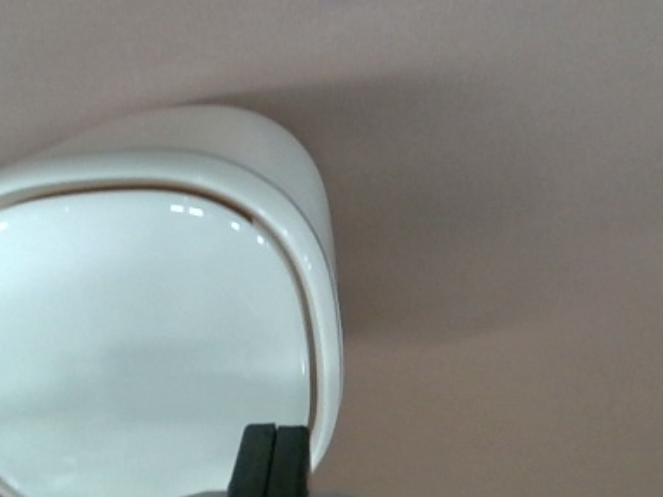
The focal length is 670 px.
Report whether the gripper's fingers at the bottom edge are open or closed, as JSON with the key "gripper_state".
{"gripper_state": "closed"}

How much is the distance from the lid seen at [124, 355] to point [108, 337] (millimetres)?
around 7 millimeters

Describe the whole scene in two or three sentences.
A glossy white object with a rounded outline fills the left side of the view, with a dark seam running just inside its rim. It casts a soft shadow on a plain brownish-pink surface. The dark tips of a gripper show at the bottom edge.

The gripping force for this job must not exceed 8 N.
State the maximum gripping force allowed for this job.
The maximum gripping force allowed is 8 N.

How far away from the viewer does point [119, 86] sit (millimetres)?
around 314 millimeters

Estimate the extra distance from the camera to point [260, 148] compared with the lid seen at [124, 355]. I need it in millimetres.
around 40 millimeters

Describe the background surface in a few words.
A plain, brownish-pink surface

